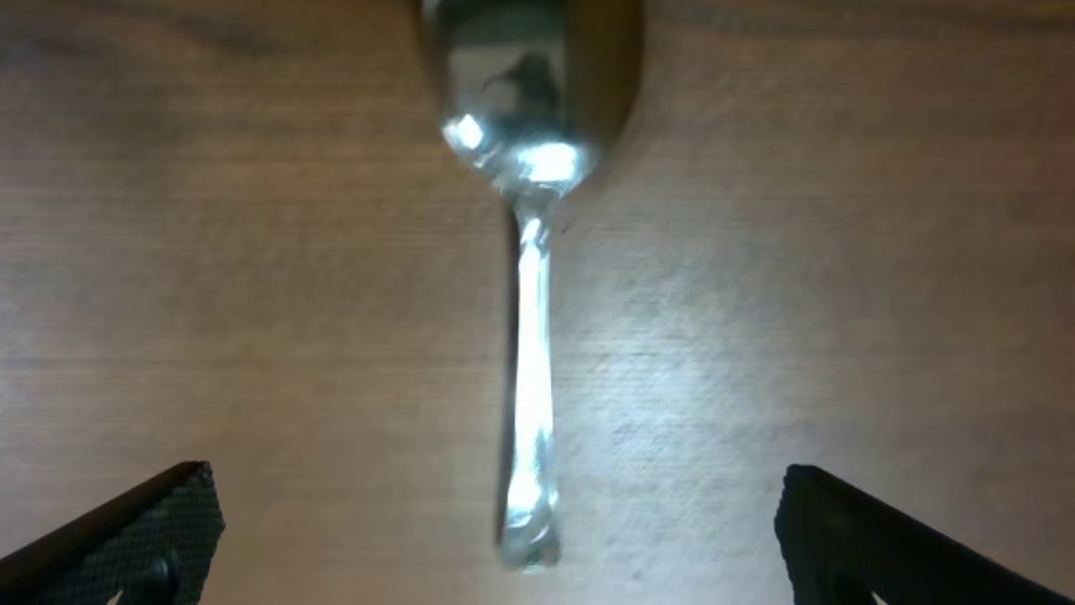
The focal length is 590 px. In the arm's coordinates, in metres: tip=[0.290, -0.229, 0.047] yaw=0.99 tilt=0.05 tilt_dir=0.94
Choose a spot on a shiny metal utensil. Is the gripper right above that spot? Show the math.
Shiny metal utensil: at (530, 15)
Spot straight below the gripper: (480, 321)
Offset right in the picture ~ 0.009 m
Offset up in the picture ~ 0.070 m
Picture right, in the arm's axes = (cos(yaw), sin(yaw)) = (cos(0.99), sin(0.99)) = (0.549, 0.836)
Picture up, in the arm's axes = (-sin(yaw), cos(yaw)) = (-0.836, 0.549)
Move = offset right * picture right + offset up * picture up = 0.009 * (0.549, 0.836) + 0.070 * (-0.836, 0.549) = (-0.054, 0.046) m
New position = tip + move = (0.290, -0.229) + (-0.054, 0.046) = (0.236, -0.183) m
Length of the move = sqrt((-0.054)**2 + 0.046**2) = 0.071 m
Lined up (within 0.02 m)? 0.071 >= 0.02, so no
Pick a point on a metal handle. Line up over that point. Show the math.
Metal handle: at (530, 542)
Spot straight below the gripper: (480, 321)
Offset right in the picture ~ 0.015 m
Offset up in the picture ~ -0.079 m
Picture right, in the arm's axes = (cos(yaw), sin(yaw)) = (cos(0.99), sin(0.99)) = (0.549, 0.836)
Picture up, in the arm's axes = (-sin(yaw), cos(yaw)) = (-0.836, 0.549)
Move = offset right * picture right + offset up * picture up = 0.015 * (0.549, 0.836) + (-0.079) * (-0.836, 0.549) = (0.074, -0.031) m
New position = tip + move = (0.290, -0.229) + (0.074, -0.031) = (0.364, -0.260) m
Length of the move = sqrt(0.074**2 + (-0.031)**2) = 0.080 m
Lined up before moving (within 0.02 m)? 0.080 >= 0.02, so no
